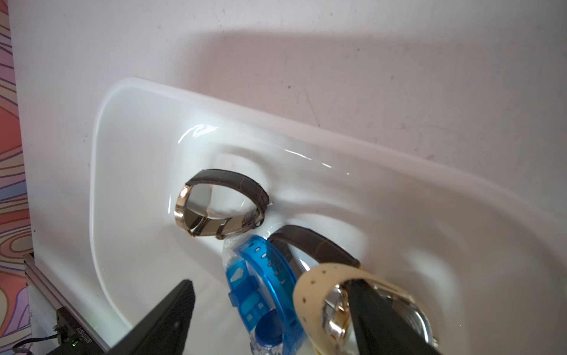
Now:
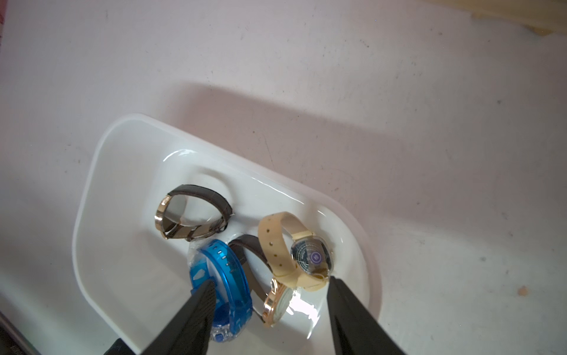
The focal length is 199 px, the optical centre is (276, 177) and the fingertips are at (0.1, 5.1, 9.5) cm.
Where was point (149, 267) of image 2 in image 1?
[179, 267]
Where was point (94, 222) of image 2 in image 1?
[110, 223]
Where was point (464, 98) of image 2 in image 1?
out of view
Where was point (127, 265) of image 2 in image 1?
[155, 267]
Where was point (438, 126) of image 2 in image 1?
out of view
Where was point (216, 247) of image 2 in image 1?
[253, 244]
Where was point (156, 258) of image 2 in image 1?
[187, 256]
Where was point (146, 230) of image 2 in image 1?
[172, 224]
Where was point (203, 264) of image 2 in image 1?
[241, 263]
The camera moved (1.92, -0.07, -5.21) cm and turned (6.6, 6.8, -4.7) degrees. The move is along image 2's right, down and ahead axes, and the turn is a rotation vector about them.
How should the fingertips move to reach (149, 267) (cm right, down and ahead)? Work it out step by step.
Match in image 1: (179, 267)
Lens distortion: small
With the camera's turn undone = (179, 267) rotated by (-6.6, -6.8, 4.7) degrees = (131, 294)
Disparity in y = 294 - 267 = 27 px
Pixels from centre = 294 - 177 = 117 px
Depth = (focal length × move down - pixels from centre × move ahead) / disparity = (199 × (-0.07) - 117 × (-5.21)) / 27 = (-13.93 - (-609.57)) / 27 = 595.64 / 27 = 22.1 cm
Right of the camera ≈ -14.2 cm
Down from the camera ≈ 9.4 cm
Offset = (right, down, depth) - fingertips = (-14.2, 9.4, 22.1) - (0.1, 5.1, 9.5) = (-14.3, 4.3, 12.6) cm
Between the fingers? no
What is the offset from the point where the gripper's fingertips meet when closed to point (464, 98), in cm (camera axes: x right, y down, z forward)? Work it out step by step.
Match in image 1: out of view, so can't triangulate
Depth by eye ≈ 14.5 cm
Right of the camera ≈ 13.7 cm
Down from the camera ≈ -5.4 cm
Offset = (right, down, depth) - fingertips = (13.7, -5.4, 14.5) - (0.1, 5.1, 9.5) = (13.6, -10.5, 5.0) cm
Between the fingers? no
